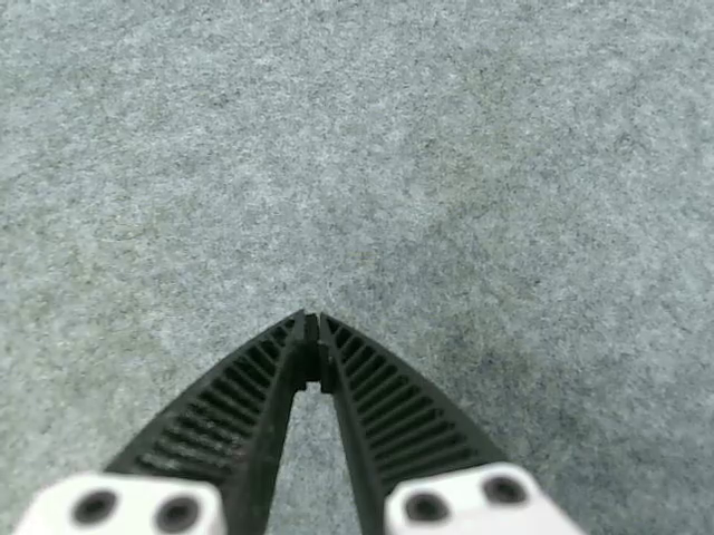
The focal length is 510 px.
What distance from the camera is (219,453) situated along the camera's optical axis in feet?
0.287

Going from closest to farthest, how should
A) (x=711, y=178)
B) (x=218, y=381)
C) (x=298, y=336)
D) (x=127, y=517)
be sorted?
(x=127, y=517)
(x=218, y=381)
(x=298, y=336)
(x=711, y=178)

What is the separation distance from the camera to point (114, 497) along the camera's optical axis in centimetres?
7.5

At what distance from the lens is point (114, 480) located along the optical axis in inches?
3.01

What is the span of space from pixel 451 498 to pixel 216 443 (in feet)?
0.134

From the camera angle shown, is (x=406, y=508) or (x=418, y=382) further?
(x=418, y=382)

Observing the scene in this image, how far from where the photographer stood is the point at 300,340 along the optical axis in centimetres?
12.2

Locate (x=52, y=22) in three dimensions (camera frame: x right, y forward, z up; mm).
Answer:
(-139, 237, 111)

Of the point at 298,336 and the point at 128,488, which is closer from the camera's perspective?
the point at 128,488

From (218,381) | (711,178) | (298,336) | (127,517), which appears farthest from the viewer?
(711,178)

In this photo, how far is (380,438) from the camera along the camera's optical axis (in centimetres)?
9.2

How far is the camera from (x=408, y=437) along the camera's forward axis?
0.299 feet

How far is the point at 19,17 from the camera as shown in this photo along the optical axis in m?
0.239

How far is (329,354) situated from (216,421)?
0.112ft

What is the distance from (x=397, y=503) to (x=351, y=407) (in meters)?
0.028

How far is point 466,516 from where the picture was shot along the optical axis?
0.074m

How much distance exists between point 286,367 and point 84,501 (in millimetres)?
47

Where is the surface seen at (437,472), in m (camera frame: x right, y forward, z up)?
(0.014, 0.084, -0.035)

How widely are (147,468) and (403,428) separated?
0.044 meters

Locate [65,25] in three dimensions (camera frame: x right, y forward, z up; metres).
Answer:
(-0.133, 0.236, 0.110)

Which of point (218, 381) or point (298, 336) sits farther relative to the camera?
point (298, 336)

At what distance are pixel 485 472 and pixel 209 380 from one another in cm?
5.6

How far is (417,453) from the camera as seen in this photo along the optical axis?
0.088 metres
